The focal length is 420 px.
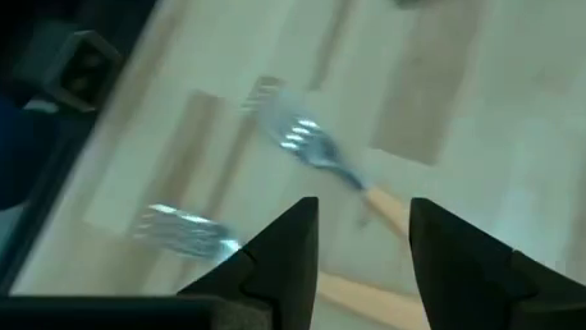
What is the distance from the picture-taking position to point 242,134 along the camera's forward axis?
11.26 inches

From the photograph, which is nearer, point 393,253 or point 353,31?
point 393,253

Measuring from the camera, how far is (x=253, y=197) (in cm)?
27.4

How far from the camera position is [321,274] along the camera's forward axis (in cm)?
25.3

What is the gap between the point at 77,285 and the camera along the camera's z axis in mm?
277

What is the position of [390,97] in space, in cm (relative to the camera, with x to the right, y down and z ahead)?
(6.7, -4.6, 27.7)

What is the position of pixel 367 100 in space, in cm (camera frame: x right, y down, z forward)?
(5.1, -4.4, 27.9)

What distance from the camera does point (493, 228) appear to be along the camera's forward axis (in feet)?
0.812

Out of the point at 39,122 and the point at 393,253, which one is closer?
the point at 393,253

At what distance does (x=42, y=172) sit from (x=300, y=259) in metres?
0.285

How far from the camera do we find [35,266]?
0.285 metres

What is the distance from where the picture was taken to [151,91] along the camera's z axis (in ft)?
0.999

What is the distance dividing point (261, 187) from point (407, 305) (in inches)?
4.53

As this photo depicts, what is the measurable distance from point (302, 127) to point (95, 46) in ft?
0.473

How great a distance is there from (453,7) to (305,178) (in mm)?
164

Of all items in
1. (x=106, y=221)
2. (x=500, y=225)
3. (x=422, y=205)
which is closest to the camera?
(x=422, y=205)

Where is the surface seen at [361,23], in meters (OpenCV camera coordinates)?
(0.050, -0.102, 0.294)

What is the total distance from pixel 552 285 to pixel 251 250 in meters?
0.049

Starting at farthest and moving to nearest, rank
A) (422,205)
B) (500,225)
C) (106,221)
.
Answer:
1. (106,221)
2. (500,225)
3. (422,205)

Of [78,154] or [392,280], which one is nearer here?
[392,280]

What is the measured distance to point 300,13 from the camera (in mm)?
303

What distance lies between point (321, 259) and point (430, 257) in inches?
6.87

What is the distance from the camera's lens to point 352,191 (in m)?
0.265
